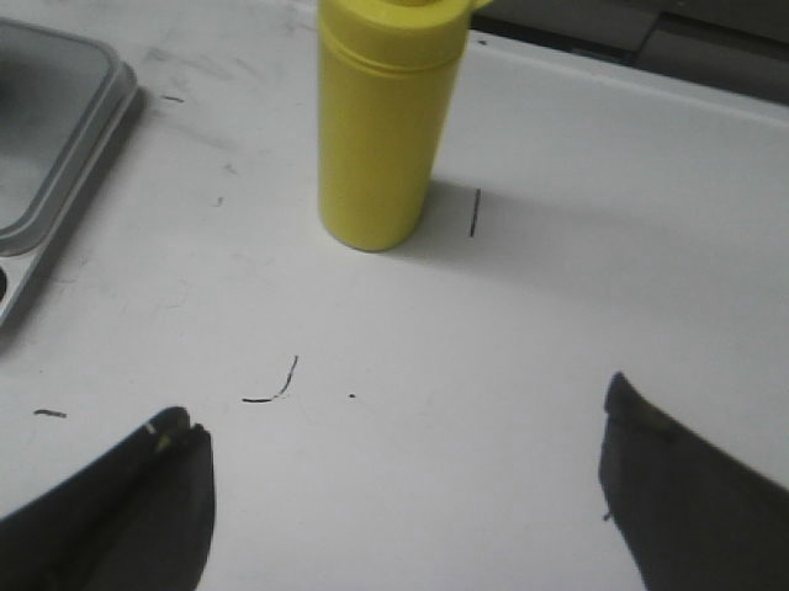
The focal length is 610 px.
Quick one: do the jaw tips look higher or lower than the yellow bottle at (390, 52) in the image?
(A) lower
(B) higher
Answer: (A)
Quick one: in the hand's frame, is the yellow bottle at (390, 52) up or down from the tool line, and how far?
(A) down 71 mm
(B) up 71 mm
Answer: (B)
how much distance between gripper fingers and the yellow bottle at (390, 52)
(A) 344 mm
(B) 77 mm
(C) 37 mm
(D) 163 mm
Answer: (D)
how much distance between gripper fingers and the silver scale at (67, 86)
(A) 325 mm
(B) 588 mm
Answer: (A)
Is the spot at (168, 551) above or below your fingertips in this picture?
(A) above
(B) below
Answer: (B)
